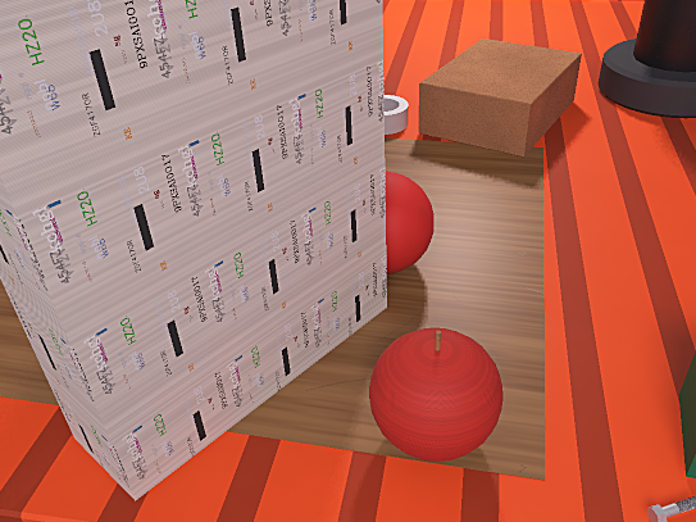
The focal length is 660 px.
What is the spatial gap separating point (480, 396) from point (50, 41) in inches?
8.36

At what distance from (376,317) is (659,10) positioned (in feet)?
1.391

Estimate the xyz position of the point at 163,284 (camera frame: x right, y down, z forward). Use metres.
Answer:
(-0.076, 0.010, 0.272)

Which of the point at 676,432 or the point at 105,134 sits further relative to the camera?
the point at 676,432

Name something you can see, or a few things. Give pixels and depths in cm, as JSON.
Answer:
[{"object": "box", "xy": [499, 95], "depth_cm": 55.5}, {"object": "bolt", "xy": [672, 509], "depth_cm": 28.4}]

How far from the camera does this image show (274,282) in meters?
0.324

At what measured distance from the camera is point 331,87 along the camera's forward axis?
302 mm

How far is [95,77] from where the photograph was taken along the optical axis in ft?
0.717

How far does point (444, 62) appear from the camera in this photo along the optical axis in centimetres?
76.5

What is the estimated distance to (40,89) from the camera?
207 millimetres

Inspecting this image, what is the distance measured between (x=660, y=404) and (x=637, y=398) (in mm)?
11

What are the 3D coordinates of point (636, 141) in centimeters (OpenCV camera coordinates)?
(25.6, -10.6, 58.3)

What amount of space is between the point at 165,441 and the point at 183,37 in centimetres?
18.1

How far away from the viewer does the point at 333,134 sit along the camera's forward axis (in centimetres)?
31.5

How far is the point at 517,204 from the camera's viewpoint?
50.6 centimetres

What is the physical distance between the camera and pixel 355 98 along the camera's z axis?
0.317 metres
